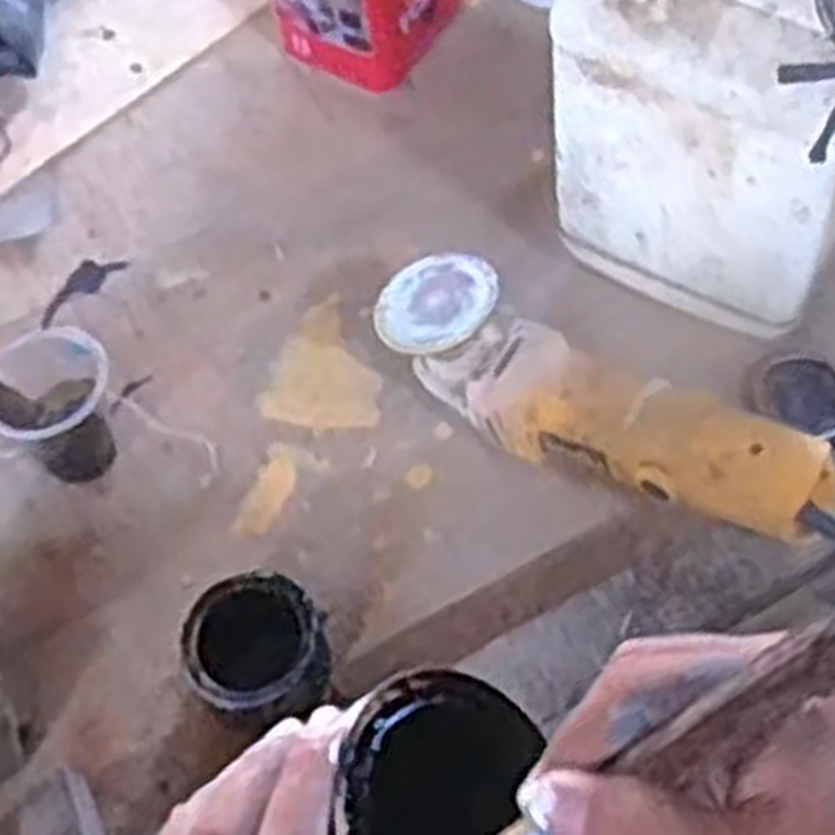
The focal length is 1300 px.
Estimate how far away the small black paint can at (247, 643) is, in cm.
72.7
